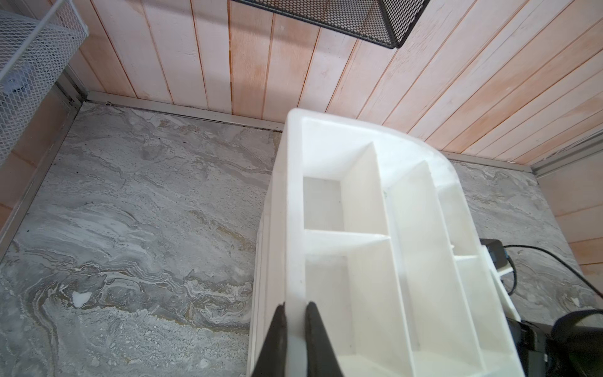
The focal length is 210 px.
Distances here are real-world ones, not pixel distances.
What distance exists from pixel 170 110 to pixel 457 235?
488 mm

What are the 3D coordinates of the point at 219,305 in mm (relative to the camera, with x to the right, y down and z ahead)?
(-110, 151, 304)

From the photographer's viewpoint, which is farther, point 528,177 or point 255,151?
point 528,177

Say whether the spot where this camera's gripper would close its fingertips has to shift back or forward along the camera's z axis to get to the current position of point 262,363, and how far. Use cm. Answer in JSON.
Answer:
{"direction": "back", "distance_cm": 3.2}

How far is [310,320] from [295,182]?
0.204 feet

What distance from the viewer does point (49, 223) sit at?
11.66 inches

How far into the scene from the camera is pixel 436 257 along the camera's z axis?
0.534 feet

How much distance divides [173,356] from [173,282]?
0.085m

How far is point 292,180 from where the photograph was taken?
0.383ft

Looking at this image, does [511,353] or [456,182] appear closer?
[511,353]

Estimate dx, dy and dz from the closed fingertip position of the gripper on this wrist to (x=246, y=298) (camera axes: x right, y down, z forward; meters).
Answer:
(-0.074, 0.097, 0.220)

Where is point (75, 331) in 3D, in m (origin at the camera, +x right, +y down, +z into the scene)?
(-0.272, 0.160, 0.259)

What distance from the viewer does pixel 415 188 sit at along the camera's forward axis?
0.184m

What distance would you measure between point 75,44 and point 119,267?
0.275 metres

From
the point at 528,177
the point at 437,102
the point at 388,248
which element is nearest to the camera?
the point at 388,248

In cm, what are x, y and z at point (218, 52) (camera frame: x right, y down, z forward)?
(-13.0, -22.0, 35.3)

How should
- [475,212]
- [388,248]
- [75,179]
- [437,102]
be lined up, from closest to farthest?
[388,248], [75,179], [437,102], [475,212]

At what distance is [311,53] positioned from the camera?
14.08 inches

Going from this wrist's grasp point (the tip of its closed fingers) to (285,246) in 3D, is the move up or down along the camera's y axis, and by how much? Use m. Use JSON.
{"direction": "up", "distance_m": 0.026}

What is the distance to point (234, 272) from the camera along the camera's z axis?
325 mm

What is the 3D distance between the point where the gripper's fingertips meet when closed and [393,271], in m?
0.073

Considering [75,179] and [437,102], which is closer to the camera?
[75,179]

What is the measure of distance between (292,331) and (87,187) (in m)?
0.405

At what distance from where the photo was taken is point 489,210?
1.651ft

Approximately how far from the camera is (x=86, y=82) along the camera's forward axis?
391mm

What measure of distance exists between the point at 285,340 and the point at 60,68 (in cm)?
37.4

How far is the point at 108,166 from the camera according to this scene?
1.128 feet
